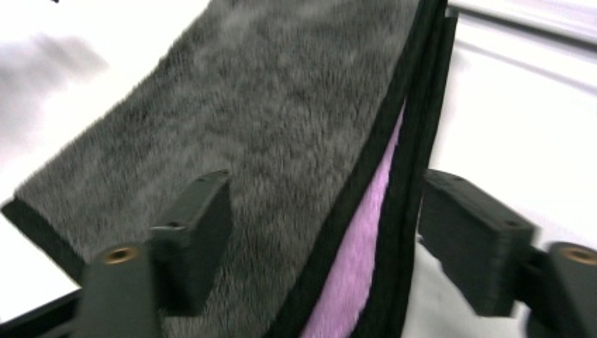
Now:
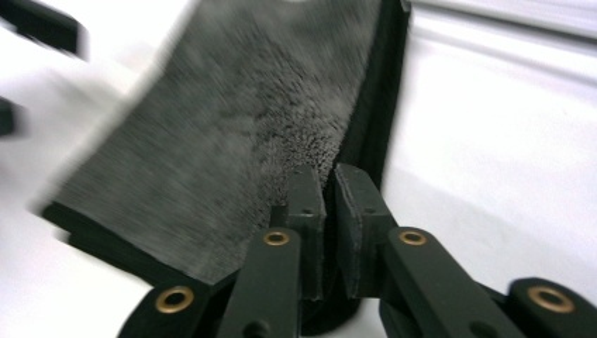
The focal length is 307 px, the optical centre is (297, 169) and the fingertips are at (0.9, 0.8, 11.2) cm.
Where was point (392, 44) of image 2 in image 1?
[431, 55]
